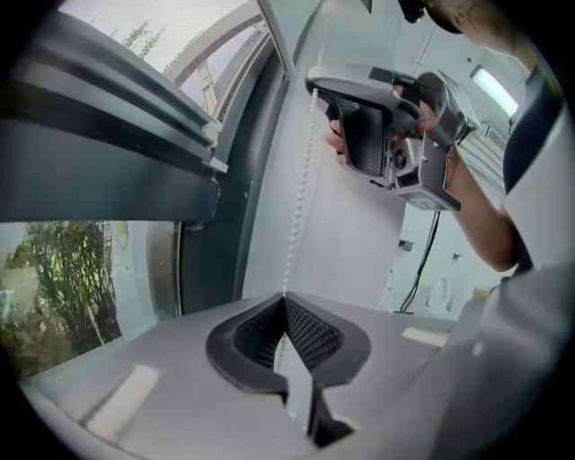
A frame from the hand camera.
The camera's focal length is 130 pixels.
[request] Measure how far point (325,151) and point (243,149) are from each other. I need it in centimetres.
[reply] Around 12.9 centimetres.
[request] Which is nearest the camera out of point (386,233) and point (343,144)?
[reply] I'd say point (343,144).
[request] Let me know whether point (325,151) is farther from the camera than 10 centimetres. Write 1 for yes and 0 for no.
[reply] 1
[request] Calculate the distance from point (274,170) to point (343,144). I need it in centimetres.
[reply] About 12.1 centimetres.
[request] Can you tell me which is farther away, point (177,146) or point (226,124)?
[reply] Looks like point (226,124).
